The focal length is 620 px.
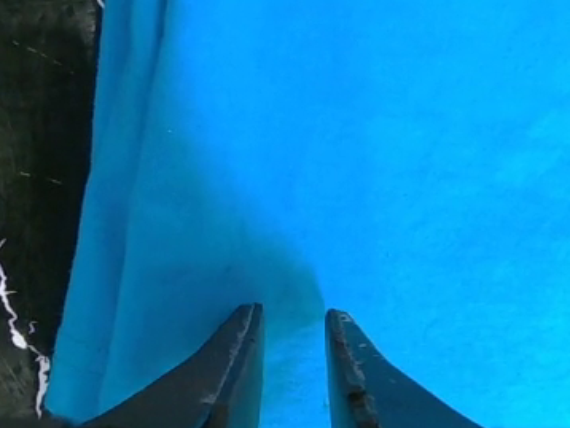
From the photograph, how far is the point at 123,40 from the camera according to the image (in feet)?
0.436

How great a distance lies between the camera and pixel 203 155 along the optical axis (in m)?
0.132

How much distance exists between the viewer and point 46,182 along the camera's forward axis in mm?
142

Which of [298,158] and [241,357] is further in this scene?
[298,158]

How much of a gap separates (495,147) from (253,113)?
6.5 cm

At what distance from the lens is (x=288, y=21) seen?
13.2 cm

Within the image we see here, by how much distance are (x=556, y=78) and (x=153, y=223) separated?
10.7 cm

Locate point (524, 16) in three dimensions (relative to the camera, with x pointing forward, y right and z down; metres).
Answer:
(0.150, 0.058, -0.048)

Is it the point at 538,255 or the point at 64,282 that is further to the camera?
the point at 538,255

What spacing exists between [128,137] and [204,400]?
0.063m

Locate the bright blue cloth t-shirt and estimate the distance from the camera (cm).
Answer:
[427,96], 14.8 cm

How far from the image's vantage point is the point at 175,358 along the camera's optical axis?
140mm

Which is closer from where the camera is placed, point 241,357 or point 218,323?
point 241,357

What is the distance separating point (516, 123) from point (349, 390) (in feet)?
0.312

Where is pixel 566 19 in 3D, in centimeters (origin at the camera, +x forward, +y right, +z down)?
(15.5, 7.0, -4.8)

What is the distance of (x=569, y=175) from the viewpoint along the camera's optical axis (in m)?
0.169

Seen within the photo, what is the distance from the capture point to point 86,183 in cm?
14.6

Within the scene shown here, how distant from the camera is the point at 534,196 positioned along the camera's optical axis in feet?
0.547
